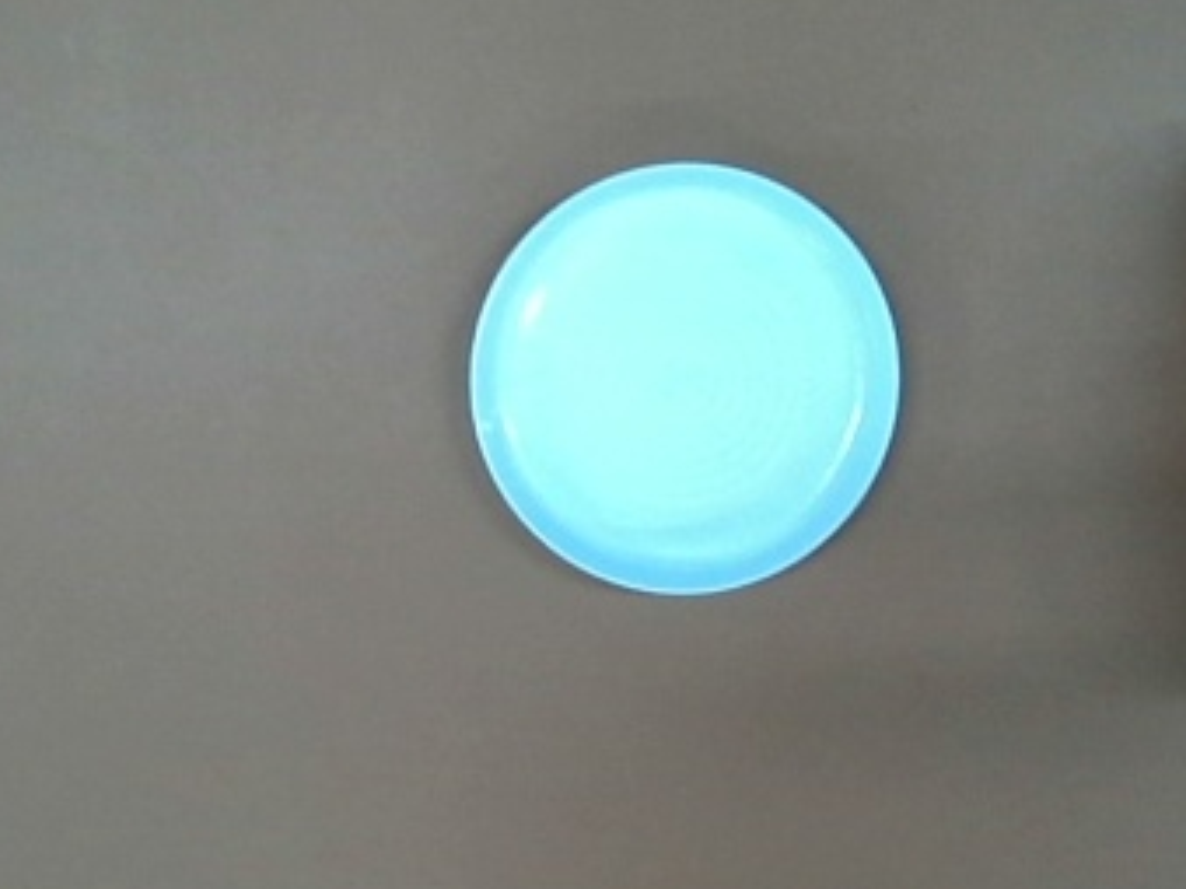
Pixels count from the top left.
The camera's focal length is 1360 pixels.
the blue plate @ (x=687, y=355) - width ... 185 mm
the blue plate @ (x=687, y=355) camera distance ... 600 mm
